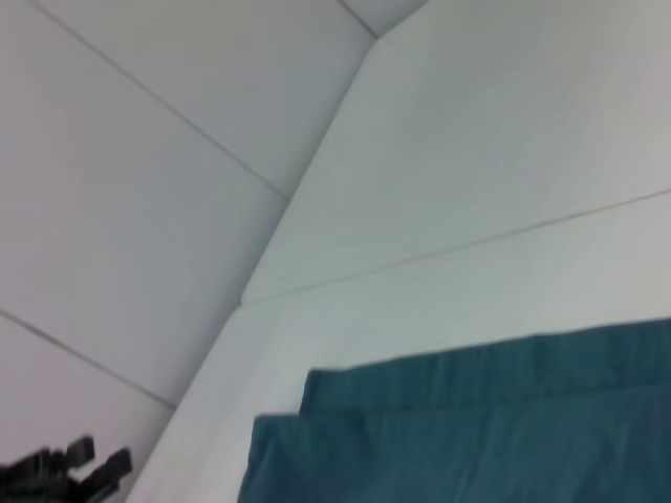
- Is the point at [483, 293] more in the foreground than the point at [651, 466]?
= no
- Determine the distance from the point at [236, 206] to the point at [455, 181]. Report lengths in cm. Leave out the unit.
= 46.7
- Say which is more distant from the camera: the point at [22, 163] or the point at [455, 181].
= point at [22, 163]
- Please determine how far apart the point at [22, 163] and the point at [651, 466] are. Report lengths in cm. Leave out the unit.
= 82.3
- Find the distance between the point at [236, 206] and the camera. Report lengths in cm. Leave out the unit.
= 102.0
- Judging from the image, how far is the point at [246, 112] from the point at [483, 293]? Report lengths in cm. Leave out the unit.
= 65.9
